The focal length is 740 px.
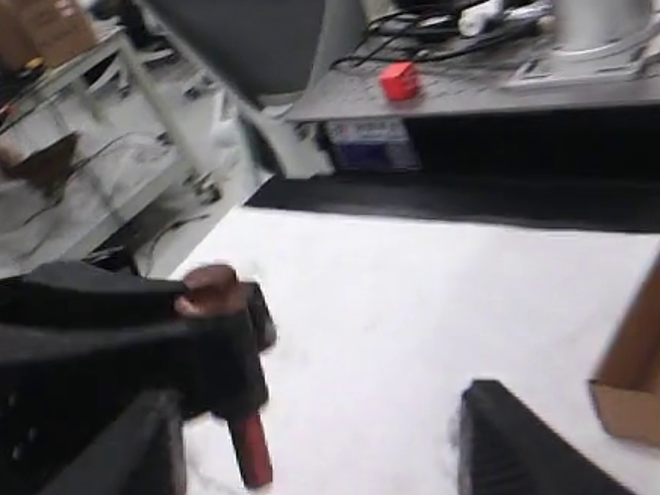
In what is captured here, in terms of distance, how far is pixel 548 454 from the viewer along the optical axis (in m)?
0.089

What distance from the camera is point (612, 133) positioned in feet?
2.246

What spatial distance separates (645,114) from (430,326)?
0.887 ft

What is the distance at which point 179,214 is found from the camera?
2.302 metres

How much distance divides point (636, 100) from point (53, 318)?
57.9cm

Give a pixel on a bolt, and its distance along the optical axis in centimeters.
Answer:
(252,451), 18.4 centimeters

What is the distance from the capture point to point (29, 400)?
0.178m

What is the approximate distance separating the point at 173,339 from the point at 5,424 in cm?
5.1

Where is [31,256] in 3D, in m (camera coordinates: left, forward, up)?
(0.902, 2.227, -0.027)

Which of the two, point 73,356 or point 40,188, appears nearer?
point 73,356

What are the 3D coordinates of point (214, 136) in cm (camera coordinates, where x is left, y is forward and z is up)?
(39.0, 248.3, 37.2)

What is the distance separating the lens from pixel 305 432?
22.68 inches

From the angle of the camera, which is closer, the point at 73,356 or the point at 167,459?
the point at 167,459

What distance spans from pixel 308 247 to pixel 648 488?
0.446 m

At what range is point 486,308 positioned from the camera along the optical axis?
1.951 ft

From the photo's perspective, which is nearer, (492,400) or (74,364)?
(492,400)

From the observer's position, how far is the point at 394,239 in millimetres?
733

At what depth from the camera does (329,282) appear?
726 millimetres
